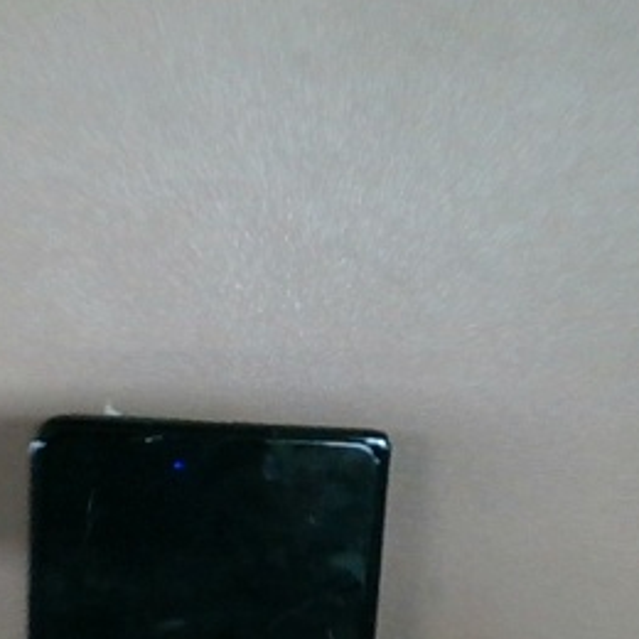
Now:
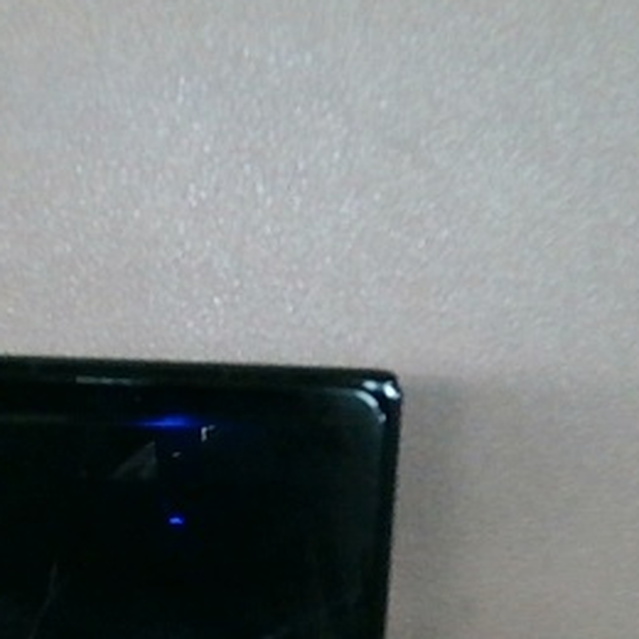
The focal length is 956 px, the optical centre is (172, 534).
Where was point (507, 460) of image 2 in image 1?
[460, 489]
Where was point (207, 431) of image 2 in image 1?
[262, 470]
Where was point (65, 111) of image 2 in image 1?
[168, 254]
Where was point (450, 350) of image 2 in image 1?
[422, 415]
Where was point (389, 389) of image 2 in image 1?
[382, 442]
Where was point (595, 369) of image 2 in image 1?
[519, 429]
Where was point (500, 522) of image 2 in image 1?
[455, 530]
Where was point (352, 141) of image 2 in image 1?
[358, 277]
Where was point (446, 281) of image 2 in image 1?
[420, 369]
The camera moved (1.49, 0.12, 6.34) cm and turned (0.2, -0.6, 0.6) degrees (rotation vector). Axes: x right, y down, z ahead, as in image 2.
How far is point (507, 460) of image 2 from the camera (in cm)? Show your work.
Match in image 1: (460, 489)
Lens distortion: small
Corrected for the turn = (460, 489) rotated by (-0.2, 0.6, -0.6) degrees = (470, 489)
Parallax in x = 470 - 507 = -37 px
Pixels from centre = 470 - 172 = 298 px
Depth = (focal length · move right - pixels from centre · move ahead) / parallax = (956 · 1.49 - 298 · 6.34) / (-37) = (1424.44 - 1889.32) / (-37) = -464.88 / (-37) = 12.6 cm
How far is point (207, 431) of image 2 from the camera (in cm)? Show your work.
Match in image 1: (262, 470)
Lens distortion: small
Corrected for the turn = (262, 470) rotated by (-0.2, 0.6, -0.6) degrees = (271, 472)
Parallax in x = 271 - 207 = 64 px
Pixels from centre = 271 - 172 = 99 px
Depth = (focal length · move right - pixels from centre · move ahead) / parallax = (956 · 1.49 - 99 · 6.34) / 64 = (1424.44 - 627.66) / 64 = 796.78 / 64 = 12.4 cm
